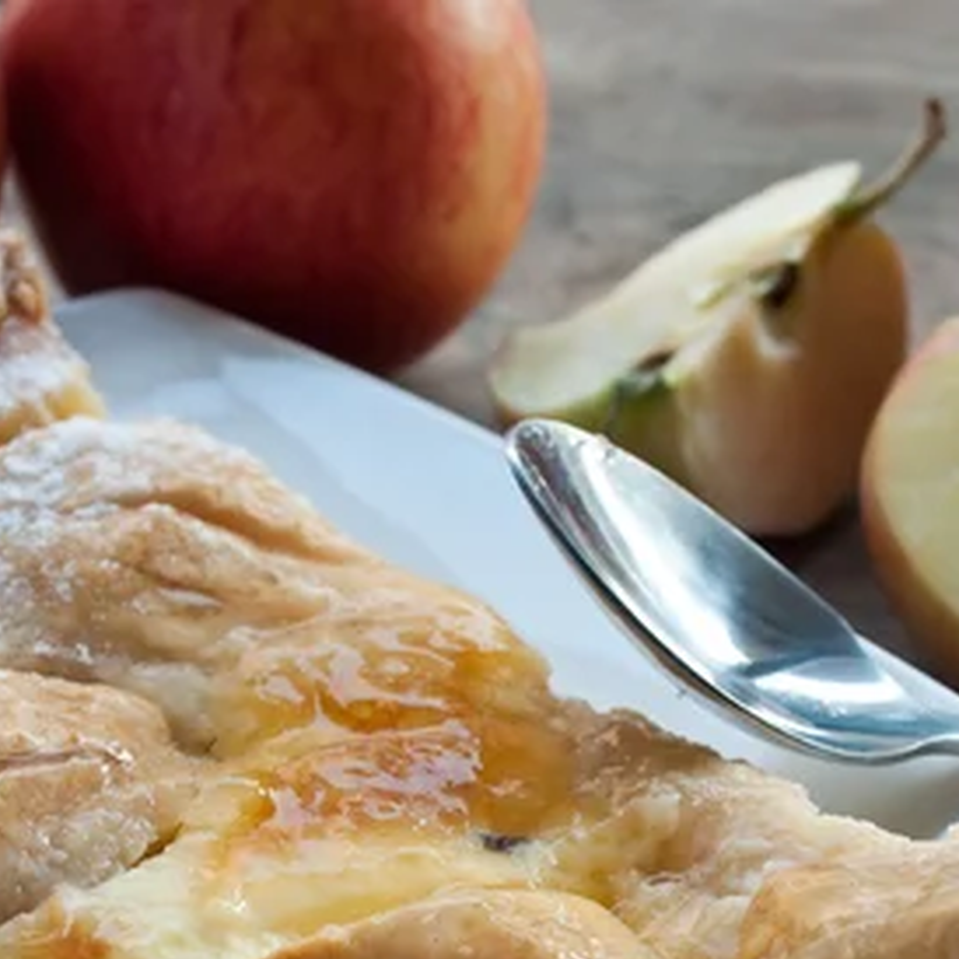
How wide does the apple wedge seen at (740, 348) measure? No need to be exact.
4 cm

how long the apple wedge seen at (740, 348) in real life
No need to be exact.
7 cm

How far does the apple wedge seen at (740, 348) lie from the point of view of this shot? No need to be exact.
43 cm

